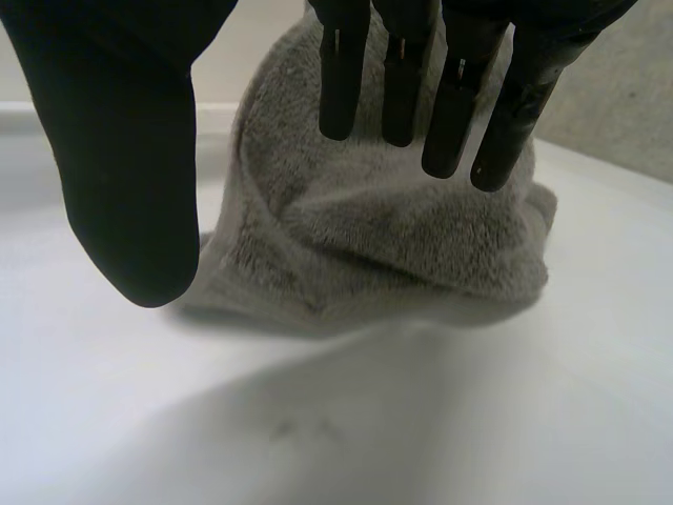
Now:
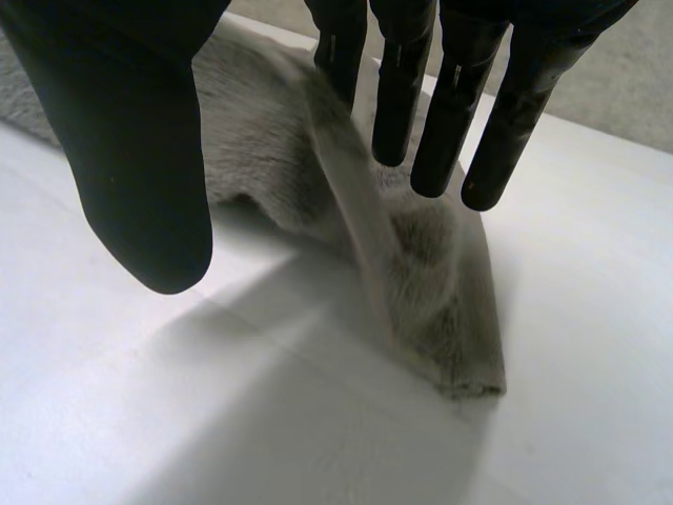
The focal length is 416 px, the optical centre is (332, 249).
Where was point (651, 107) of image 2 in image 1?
out of view
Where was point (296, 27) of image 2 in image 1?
[630, 165]
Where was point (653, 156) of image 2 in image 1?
out of view
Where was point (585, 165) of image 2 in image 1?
out of view
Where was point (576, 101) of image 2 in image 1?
out of view
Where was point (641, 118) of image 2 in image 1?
out of view
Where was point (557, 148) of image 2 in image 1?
out of view
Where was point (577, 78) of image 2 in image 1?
out of view
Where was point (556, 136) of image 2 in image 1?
out of view
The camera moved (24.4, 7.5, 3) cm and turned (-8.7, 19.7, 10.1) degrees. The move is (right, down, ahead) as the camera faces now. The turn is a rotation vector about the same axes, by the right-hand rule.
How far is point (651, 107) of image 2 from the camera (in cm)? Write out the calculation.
Match in image 1: out of view, so can't triangulate
Estimated depth ≈ 48.7 cm
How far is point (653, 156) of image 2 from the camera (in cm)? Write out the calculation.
Match in image 1: out of view, so can't triangulate
Estimated depth ≈ 47.4 cm
